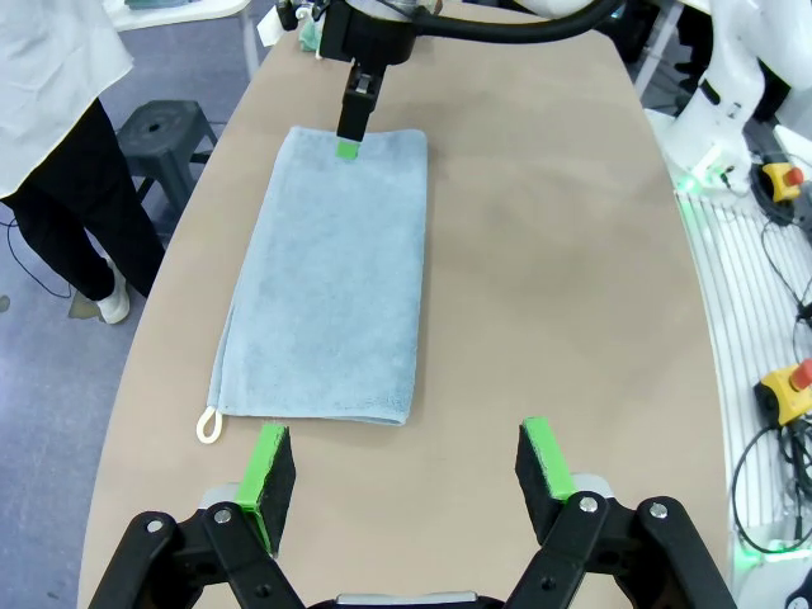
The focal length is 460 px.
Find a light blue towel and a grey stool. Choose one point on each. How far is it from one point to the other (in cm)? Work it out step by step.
Light blue towel: pixel (320, 339), depth ≈ 40.5 cm
Grey stool: pixel (161, 133), depth ≈ 117.8 cm
Offset across the image ≈ 86.5 cm
Depth offset = 117.8 − 40.5 = 77.3 cm
Total distance = √(offset across the image² + depth offset²) = √(86.5² + 77.3²) = 116.0 cm
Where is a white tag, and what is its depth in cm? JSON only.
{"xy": [269, 28], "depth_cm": 37.7}
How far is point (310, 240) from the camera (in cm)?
45.3
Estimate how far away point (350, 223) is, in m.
0.47
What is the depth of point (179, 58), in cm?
205.4
